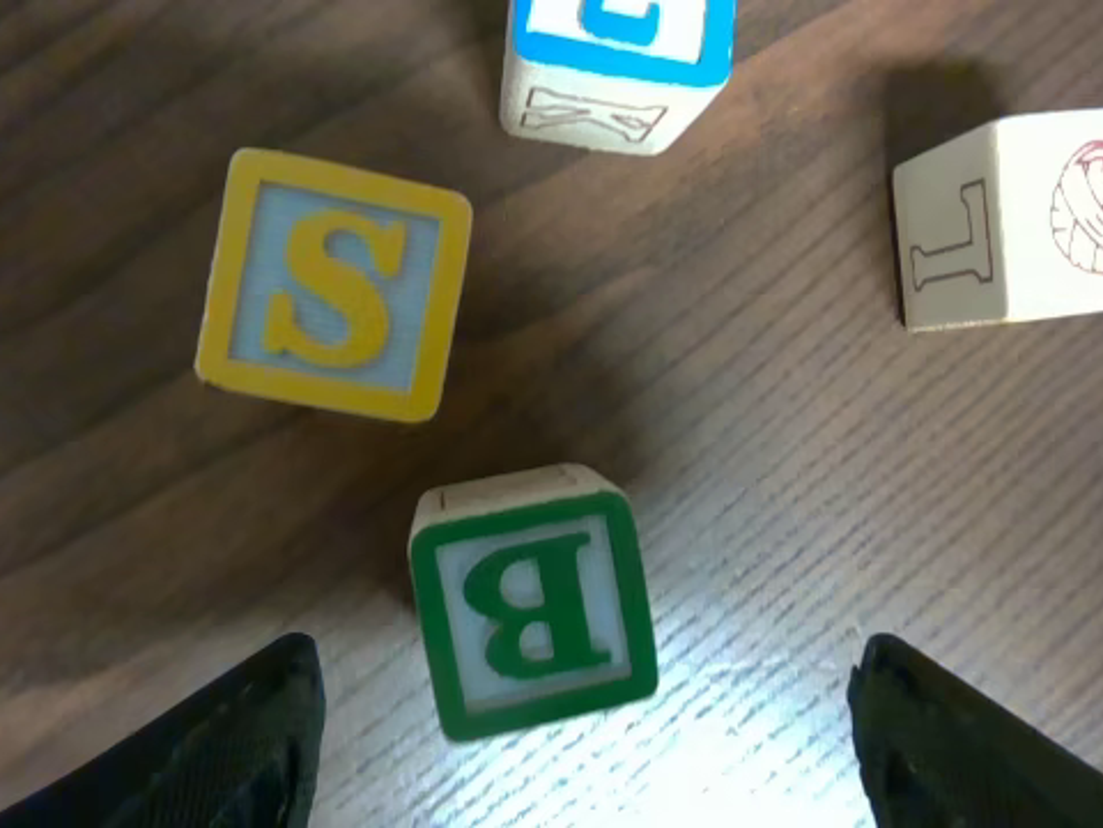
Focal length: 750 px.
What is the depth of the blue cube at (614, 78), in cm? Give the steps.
True span ≈ 3.1 cm
Edges: (504, 78), (727, 78)
Span in pixels = 727 − 504 = 223 px
Depth = focal length × true span ÷ span in pixels = 750 × 3.1 ÷ 223 = 10.4 cm
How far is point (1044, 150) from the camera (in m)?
0.108
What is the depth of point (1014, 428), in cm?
14.4
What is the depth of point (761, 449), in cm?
13.5
